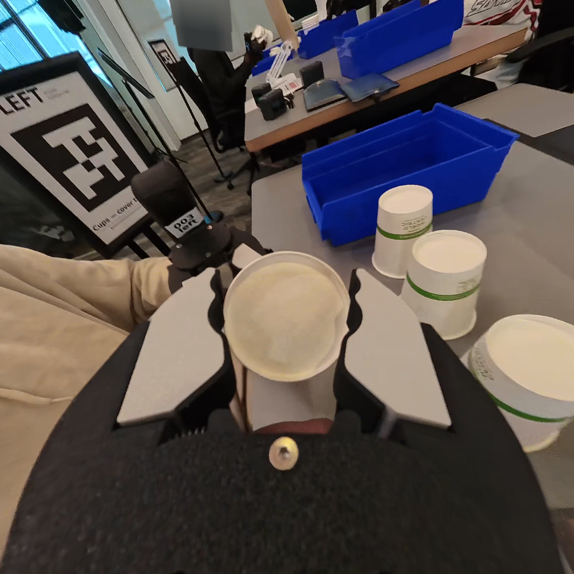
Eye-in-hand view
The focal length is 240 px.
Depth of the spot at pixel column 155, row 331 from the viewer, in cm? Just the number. 8.4
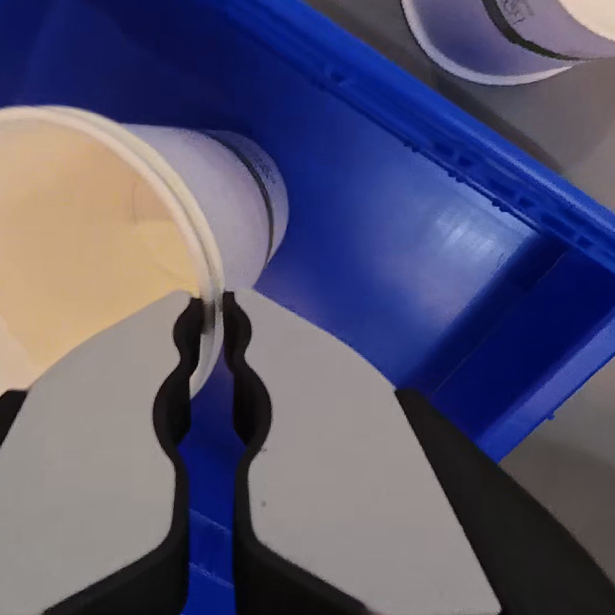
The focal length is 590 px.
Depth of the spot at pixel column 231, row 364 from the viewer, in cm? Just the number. 11.4
